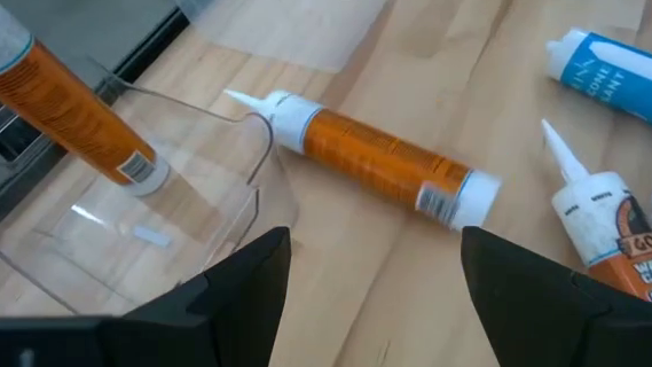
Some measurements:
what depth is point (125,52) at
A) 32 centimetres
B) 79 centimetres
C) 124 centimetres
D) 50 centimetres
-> D
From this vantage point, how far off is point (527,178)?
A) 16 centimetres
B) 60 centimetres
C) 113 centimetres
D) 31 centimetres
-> D
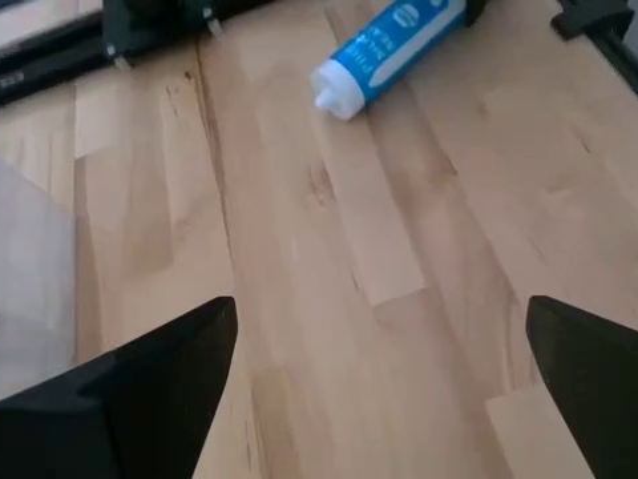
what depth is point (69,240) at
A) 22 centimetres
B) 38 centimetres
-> B
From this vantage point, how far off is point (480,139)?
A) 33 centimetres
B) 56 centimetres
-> A
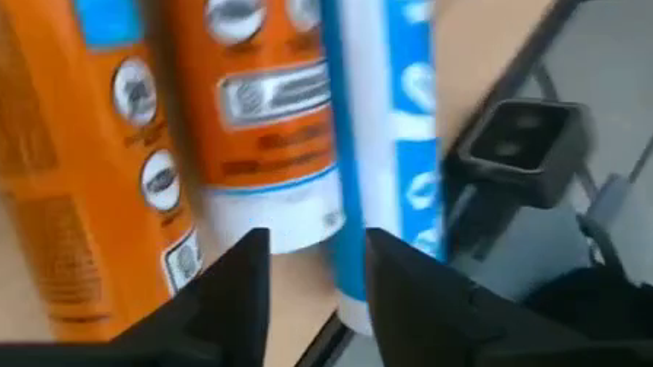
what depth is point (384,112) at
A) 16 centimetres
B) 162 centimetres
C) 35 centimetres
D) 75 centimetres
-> A
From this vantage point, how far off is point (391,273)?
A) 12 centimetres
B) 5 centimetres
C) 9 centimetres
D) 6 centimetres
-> C
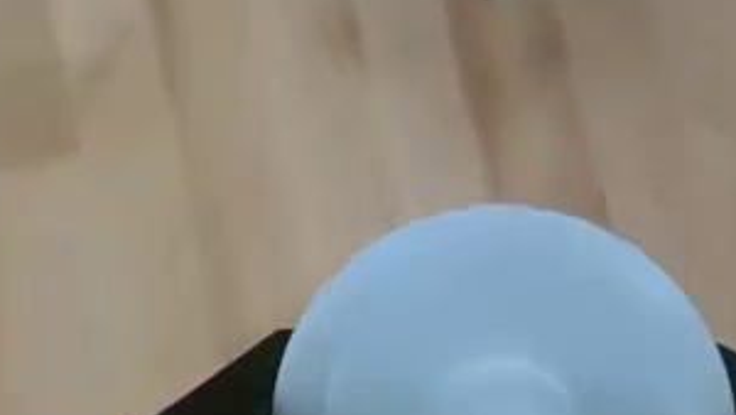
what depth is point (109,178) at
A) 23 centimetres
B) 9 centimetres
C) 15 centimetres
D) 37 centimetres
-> D
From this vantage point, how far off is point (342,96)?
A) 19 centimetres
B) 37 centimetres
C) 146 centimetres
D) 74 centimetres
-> B
